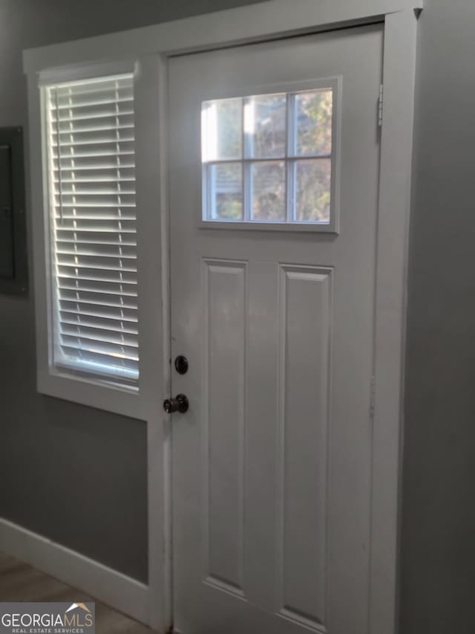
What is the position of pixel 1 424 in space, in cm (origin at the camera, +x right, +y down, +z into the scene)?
(-101, 46, 318)

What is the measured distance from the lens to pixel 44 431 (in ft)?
9.84

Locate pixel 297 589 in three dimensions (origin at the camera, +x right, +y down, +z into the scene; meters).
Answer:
(0.19, 0.85, 2.31)

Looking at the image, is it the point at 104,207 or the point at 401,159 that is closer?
the point at 401,159

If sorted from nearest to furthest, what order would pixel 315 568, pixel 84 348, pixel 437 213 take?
pixel 437 213
pixel 315 568
pixel 84 348

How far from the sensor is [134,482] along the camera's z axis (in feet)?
8.88

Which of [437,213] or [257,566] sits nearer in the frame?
[437,213]

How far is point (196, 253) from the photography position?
241 cm

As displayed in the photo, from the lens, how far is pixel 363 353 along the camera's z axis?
2068mm

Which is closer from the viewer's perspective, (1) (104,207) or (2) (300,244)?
(2) (300,244)

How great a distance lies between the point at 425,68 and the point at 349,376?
0.84 m

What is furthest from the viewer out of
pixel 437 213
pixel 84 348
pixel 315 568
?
pixel 84 348

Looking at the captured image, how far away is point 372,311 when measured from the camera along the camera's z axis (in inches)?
80.1

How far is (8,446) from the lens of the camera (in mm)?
3162

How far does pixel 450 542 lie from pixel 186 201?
1.30 metres

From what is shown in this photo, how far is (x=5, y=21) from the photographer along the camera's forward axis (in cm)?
285

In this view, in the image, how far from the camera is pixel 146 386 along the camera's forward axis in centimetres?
259

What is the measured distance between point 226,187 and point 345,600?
1295 mm

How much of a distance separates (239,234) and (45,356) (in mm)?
1069

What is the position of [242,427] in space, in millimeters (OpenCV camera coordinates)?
(15, 355, 2375)

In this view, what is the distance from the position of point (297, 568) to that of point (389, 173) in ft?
4.04

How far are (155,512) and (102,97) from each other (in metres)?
1.47

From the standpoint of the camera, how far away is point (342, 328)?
2102 millimetres
